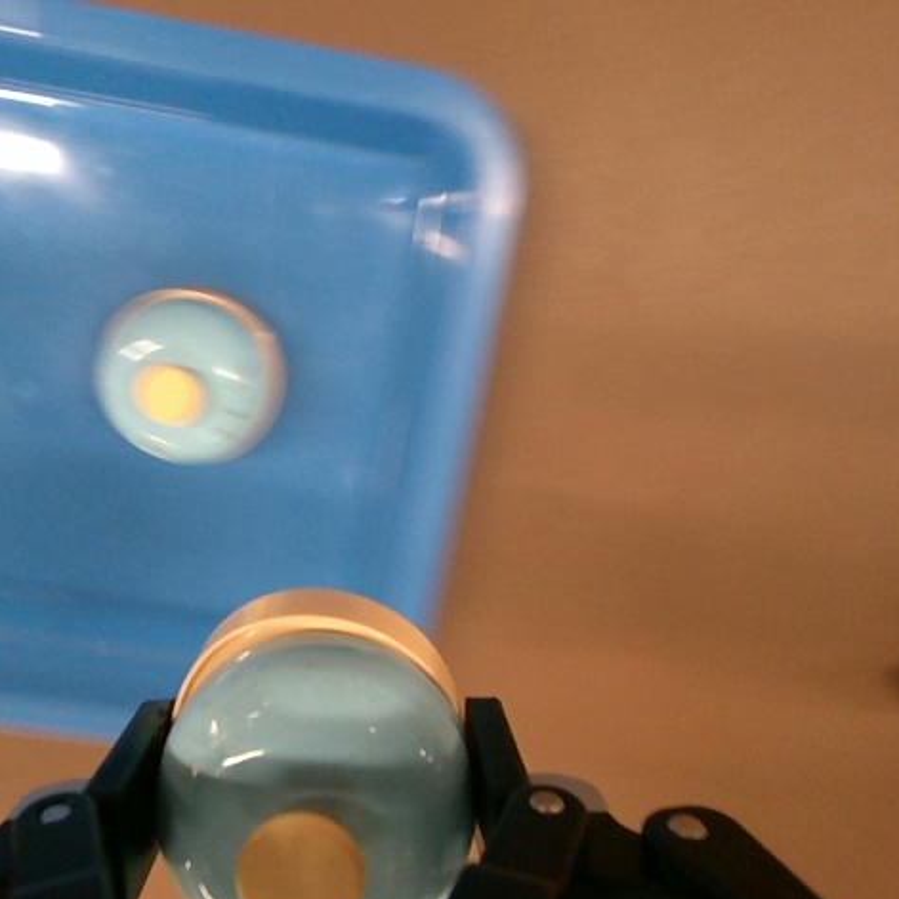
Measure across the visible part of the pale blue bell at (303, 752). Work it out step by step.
Actual span ≈ 5.4 cm
Endpoints: (163, 752), (466, 752)
Span in pixels = 466 - 163 = 303 px
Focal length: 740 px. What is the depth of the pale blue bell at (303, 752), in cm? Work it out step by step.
Distance from the camera = focal length * actual span / span in pixels = 740 * 5.4 / 303 = 13.2 cm
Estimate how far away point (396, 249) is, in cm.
27.5
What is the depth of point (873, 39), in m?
0.26
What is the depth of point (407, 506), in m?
0.28
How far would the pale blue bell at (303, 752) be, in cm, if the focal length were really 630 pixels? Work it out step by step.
Distance from the camera = focal length * actual span / span in pixels = 630 * 5.4 / 303 = 11.2 cm
